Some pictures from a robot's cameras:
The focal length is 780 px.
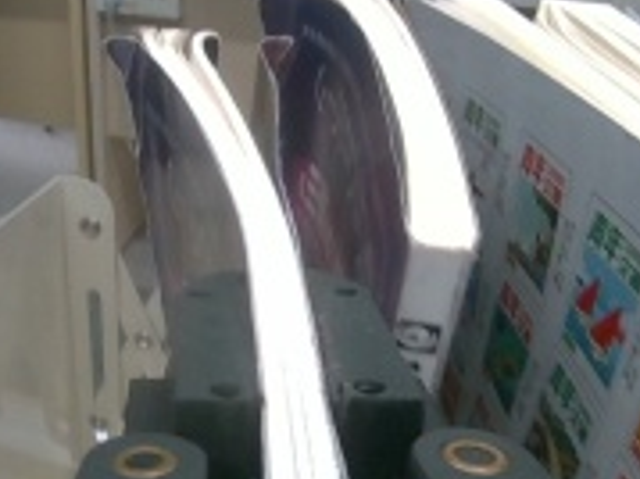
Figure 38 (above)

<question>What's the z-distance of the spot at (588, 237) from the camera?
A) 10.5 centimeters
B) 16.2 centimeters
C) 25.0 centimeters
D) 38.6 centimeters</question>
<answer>B</answer>
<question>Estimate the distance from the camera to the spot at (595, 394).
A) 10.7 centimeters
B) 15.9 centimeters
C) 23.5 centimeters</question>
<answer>B</answer>
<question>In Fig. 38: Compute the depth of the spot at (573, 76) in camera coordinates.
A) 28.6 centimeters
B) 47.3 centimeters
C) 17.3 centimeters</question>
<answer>C</answer>
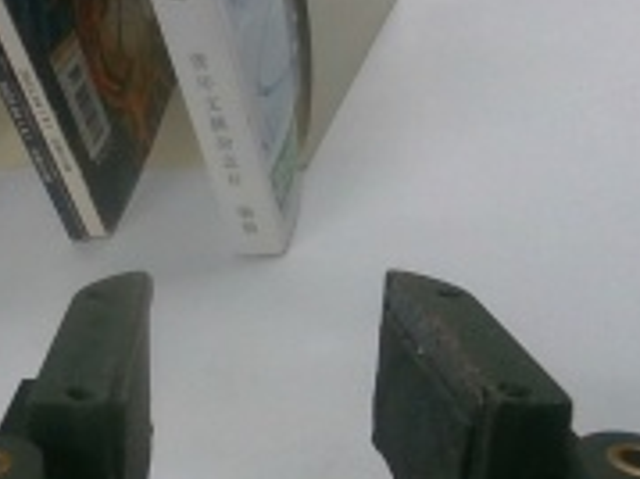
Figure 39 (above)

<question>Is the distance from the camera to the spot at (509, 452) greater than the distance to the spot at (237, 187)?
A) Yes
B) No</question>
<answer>B</answer>
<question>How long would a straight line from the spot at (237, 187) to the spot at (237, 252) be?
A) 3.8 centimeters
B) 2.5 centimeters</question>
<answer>B</answer>
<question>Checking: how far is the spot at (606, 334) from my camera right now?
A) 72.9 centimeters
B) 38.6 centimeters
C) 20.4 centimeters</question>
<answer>C</answer>
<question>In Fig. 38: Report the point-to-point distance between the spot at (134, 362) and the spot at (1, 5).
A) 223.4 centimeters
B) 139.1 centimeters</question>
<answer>B</answer>
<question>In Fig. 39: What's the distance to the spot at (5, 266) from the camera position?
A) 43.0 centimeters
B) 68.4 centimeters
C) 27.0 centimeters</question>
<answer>C</answer>
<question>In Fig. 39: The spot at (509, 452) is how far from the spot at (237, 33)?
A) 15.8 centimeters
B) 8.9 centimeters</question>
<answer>A</answer>
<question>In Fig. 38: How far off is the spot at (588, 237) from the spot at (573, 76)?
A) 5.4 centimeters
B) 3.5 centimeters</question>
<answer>B</answer>
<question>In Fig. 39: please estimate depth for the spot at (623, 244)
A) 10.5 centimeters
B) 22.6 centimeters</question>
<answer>B</answer>
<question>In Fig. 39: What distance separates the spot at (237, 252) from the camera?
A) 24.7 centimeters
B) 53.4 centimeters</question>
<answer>A</answer>
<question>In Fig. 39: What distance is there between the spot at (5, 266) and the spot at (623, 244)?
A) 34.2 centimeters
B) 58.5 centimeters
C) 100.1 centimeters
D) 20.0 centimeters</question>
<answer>D</answer>
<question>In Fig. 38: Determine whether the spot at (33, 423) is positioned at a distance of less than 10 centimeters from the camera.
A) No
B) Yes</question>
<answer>A</answer>
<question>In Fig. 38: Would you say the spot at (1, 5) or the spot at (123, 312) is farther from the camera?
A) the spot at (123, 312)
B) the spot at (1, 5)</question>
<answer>B</answer>
